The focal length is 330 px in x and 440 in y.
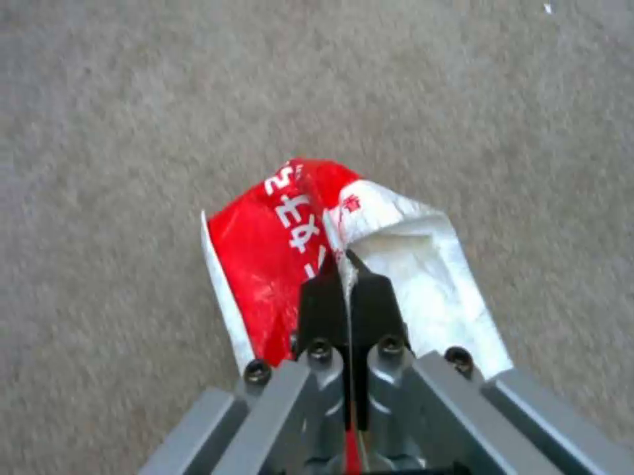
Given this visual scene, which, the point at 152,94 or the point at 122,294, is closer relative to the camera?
the point at 122,294

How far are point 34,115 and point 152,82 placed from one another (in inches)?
2.67

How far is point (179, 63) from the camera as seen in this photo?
222 millimetres

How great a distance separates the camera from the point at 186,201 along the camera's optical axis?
181 millimetres

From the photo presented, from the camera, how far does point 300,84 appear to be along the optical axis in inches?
8.87

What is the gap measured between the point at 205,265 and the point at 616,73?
33.9 centimetres

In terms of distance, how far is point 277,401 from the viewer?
2.81 inches

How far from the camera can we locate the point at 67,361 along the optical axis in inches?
5.66

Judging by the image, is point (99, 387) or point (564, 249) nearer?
point (99, 387)

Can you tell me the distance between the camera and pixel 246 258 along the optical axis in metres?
0.146

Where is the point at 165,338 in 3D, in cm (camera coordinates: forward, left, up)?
(15.2, 7.1, -3.7)

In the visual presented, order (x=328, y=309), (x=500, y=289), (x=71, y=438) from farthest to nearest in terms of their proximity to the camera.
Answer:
1. (x=500, y=289)
2. (x=71, y=438)
3. (x=328, y=309)

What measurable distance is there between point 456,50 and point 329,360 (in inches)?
9.54

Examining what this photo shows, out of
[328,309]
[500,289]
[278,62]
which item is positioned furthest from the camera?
[278,62]

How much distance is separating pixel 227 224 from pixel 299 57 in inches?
5.08

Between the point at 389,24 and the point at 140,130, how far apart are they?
7.69 inches

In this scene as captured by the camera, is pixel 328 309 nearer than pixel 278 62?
Yes

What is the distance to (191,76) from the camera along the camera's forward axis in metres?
0.219

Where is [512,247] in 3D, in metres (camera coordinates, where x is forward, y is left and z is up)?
(0.191, -0.115, -0.006)

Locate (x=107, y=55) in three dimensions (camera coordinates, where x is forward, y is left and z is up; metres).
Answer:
(0.219, 0.141, 0.091)

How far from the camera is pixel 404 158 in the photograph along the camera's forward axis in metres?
0.209

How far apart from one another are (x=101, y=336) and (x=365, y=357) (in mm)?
127

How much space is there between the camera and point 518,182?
211 mm
